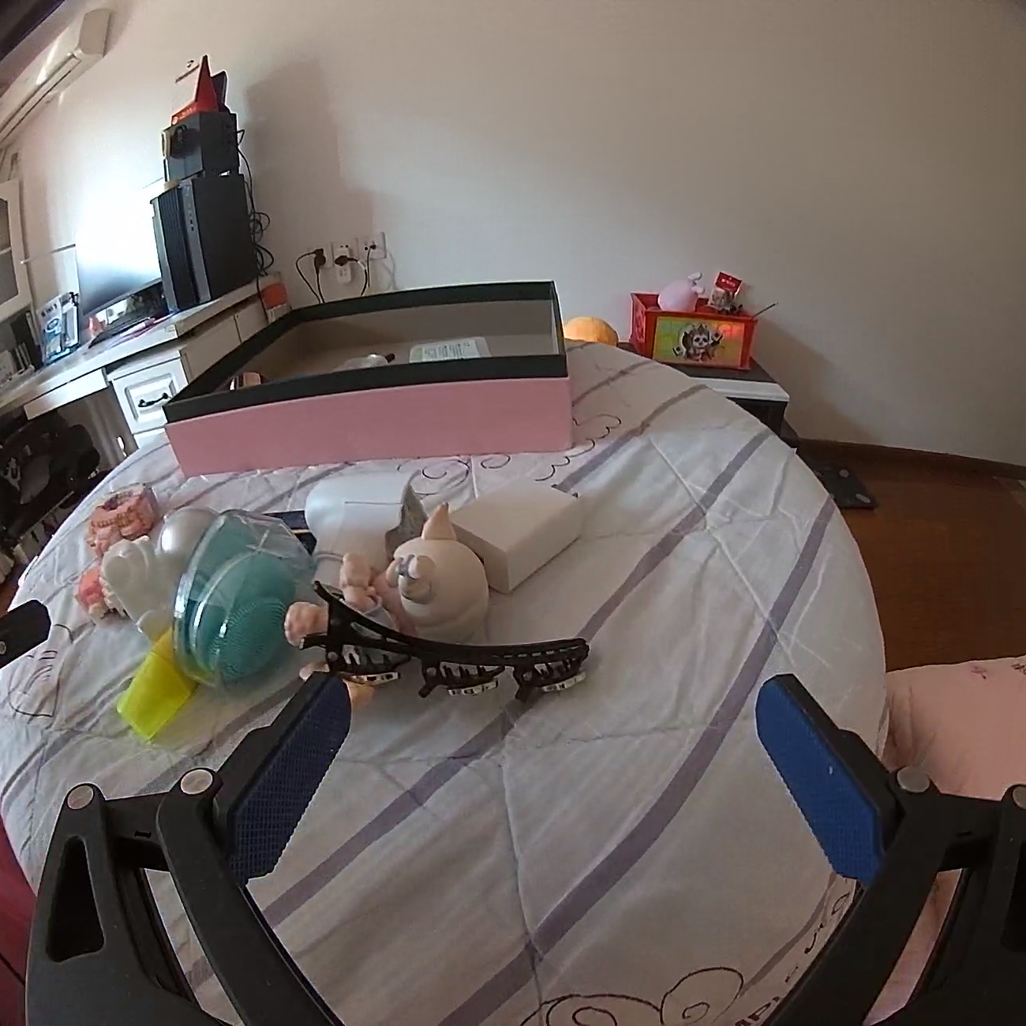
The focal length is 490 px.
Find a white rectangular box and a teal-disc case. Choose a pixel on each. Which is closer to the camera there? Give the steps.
White rectangular box: pixel (524, 533), depth ≈ 19.3 cm
Teal-disc case: pixel (240, 604), depth ≈ 14.9 cm
Depths: 14.9 < 19.3
Answer: teal-disc case
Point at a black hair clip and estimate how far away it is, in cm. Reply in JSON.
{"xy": [456, 650], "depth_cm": 14.9}
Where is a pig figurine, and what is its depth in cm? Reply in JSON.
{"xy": [441, 580], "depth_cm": 16.0}
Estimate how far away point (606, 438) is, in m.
0.293
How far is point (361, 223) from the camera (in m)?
1.142
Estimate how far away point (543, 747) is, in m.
0.143
